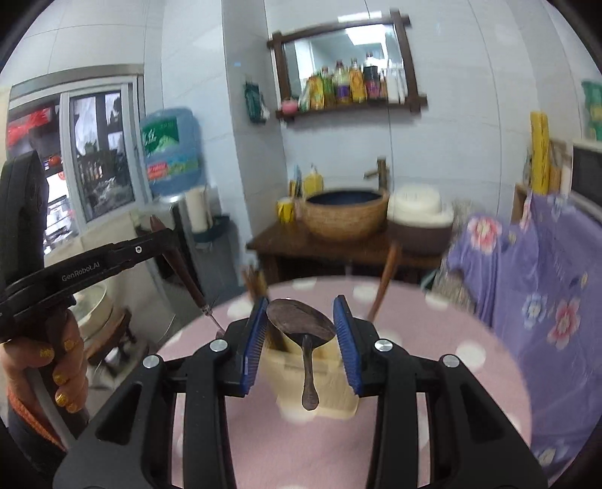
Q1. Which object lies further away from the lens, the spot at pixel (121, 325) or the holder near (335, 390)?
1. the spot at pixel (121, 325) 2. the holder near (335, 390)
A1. 1. the spot at pixel (121, 325)

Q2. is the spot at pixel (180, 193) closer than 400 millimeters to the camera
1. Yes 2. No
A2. 2. No

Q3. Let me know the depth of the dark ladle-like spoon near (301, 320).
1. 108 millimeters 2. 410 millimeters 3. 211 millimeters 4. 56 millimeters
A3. 1. 108 millimeters

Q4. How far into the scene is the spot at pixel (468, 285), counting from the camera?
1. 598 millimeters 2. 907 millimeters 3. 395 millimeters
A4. 1. 598 millimeters

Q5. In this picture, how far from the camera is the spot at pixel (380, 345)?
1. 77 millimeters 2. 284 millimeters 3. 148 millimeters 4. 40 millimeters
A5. 1. 77 millimeters

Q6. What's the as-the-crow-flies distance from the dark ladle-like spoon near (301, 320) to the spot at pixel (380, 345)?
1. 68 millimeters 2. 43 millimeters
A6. 2. 43 millimeters

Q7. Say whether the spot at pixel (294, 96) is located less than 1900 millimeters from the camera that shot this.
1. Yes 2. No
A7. 1. Yes

